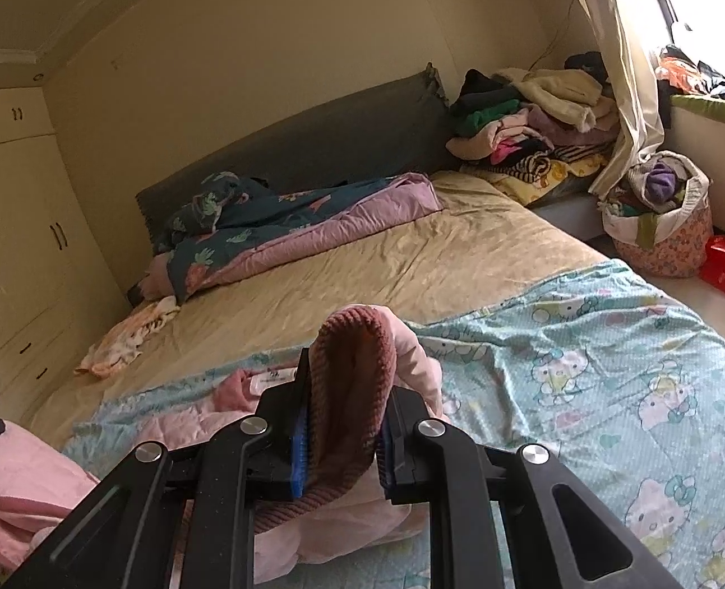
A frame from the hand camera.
Input: Quick check: how far is point <372, 548> from the sheet @ <597, 356>? I need it in millimetres.
Output: Around 395 millimeters.
Input: In the actual world, point <292, 328> is how far from point <52, 285>? I need it in millimetres.
Output: Around 2277 millimeters.
Input: Is point <292, 328> more distant from the camera than 500 millimeters? (Y/N)
Output: Y.
